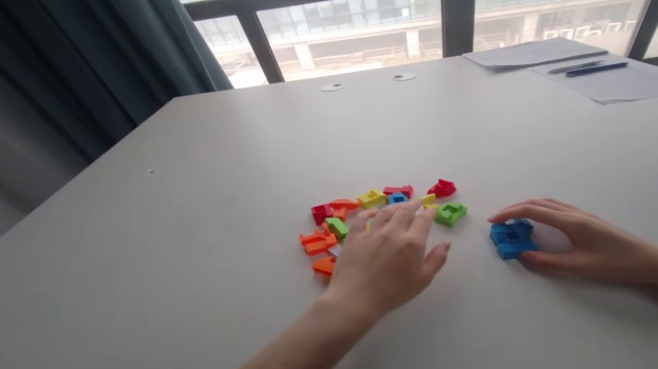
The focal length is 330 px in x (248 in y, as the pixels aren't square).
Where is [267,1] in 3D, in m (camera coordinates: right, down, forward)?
(-0.214, -0.865, 1.137)

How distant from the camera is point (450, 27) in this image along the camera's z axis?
3.876ft

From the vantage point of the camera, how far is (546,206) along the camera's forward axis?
29.8 centimetres

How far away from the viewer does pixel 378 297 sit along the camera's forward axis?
10.54 inches

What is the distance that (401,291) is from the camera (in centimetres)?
27.8

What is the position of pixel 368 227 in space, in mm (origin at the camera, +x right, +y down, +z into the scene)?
(40, 55, 322)

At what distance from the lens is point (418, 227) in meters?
0.310

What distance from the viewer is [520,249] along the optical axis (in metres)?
0.310

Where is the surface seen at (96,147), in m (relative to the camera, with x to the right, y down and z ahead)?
(-0.913, -0.204, 1.428)

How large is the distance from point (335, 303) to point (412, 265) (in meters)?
0.076

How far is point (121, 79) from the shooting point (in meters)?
1.231

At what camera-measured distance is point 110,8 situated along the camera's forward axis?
1.056 meters

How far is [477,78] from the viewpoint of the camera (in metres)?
0.731
